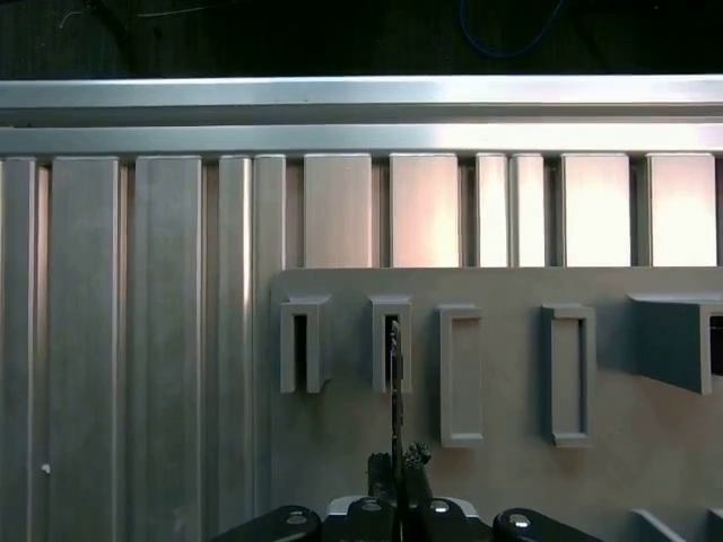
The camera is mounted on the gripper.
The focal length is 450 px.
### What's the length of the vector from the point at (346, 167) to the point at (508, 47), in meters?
0.988 meters

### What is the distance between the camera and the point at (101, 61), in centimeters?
100.9 centimeters

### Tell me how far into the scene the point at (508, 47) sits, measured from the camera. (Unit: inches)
39.6 inches

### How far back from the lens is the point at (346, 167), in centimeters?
20.6 centimeters

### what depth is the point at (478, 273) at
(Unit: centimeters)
19.7 centimeters

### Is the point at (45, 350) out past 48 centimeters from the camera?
No

